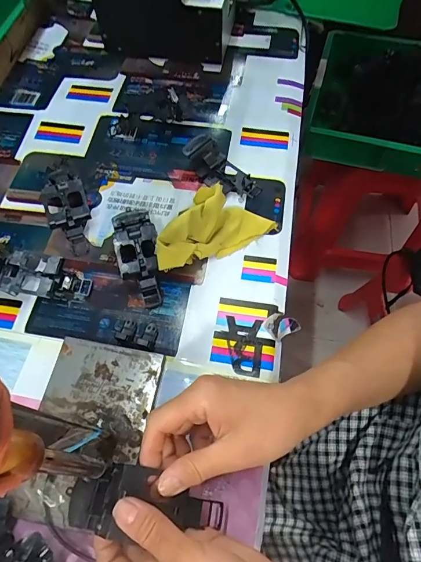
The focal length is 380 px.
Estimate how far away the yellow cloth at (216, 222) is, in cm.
40.5
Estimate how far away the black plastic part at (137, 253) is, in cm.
40.1
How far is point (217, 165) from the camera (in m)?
0.444
